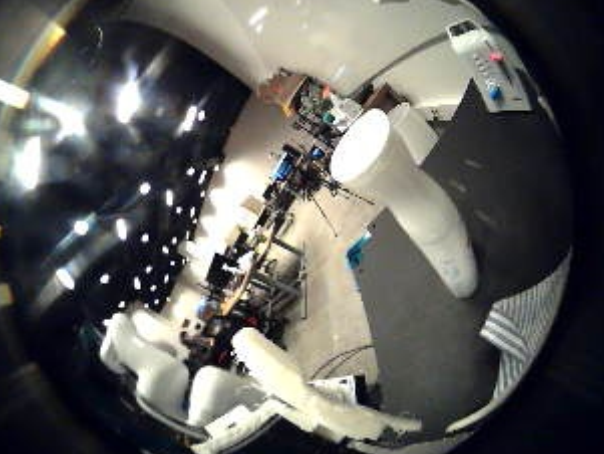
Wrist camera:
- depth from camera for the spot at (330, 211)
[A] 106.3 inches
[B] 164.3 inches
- [A] 106.3 inches
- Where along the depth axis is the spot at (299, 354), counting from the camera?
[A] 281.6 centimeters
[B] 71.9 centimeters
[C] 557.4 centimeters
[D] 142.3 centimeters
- [D] 142.3 centimeters
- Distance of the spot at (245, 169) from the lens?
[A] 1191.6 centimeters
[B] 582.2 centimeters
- [B] 582.2 centimeters
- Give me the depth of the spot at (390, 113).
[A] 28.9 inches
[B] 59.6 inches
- [A] 28.9 inches
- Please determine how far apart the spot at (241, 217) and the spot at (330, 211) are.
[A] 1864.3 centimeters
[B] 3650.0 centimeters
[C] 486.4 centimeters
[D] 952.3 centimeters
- [C] 486.4 centimeters
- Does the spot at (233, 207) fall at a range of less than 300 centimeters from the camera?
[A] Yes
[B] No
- [B] No
